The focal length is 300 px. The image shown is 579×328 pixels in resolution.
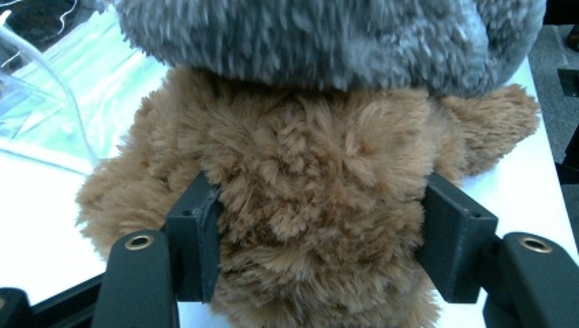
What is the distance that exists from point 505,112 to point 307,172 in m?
0.15

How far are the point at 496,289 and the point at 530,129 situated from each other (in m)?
0.16

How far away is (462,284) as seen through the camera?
0.07 metres

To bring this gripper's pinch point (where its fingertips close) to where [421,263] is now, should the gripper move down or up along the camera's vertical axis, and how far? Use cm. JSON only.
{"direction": "down", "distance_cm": 1.9}

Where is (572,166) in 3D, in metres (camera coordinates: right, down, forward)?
(0.393, 0.003, 0.408)

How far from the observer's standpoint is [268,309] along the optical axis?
8.2 cm

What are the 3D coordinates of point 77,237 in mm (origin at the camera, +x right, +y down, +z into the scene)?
(-148, 51, 204)

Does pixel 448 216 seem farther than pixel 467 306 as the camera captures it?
No

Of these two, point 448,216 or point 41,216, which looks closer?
point 448,216

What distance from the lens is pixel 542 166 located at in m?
0.20

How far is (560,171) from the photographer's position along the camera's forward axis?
15.04 inches

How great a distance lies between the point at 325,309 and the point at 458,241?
0.123ft

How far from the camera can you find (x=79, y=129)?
210 mm

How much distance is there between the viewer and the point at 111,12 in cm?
41.0

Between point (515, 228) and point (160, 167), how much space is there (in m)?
0.19

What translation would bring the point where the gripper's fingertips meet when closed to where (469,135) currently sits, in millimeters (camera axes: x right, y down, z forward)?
(90, -23, 49)

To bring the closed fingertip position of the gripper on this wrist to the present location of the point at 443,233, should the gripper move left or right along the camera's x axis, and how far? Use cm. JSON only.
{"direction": "right", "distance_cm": 2.7}

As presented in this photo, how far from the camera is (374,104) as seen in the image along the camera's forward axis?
0.246 ft

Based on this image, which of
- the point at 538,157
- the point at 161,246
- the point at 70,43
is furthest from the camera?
the point at 70,43

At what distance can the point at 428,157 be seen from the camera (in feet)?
0.25

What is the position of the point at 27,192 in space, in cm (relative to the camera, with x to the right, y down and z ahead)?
(-21.0, 2.2, 23.6)

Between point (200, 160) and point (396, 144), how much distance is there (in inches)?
2.03

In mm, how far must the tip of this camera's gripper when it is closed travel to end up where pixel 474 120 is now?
108

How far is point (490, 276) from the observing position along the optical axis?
0.208 ft

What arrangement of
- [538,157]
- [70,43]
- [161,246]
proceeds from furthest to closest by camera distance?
1. [70,43]
2. [538,157]
3. [161,246]

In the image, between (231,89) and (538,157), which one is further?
(538,157)

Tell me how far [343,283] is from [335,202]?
0.072 feet
